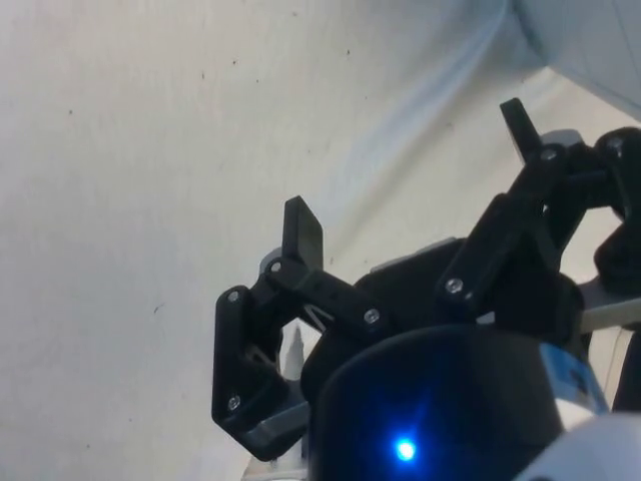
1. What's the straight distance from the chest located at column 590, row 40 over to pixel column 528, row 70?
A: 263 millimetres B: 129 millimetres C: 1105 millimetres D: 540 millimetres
B: 129 millimetres
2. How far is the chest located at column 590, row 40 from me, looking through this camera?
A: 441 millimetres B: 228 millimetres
A: 441 millimetres
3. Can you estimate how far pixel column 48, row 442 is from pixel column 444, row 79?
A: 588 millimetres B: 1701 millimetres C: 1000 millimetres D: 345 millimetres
A: 588 millimetres
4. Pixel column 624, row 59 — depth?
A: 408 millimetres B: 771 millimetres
A: 408 millimetres
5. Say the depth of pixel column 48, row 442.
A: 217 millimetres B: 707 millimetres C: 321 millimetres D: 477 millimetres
B: 707 millimetres
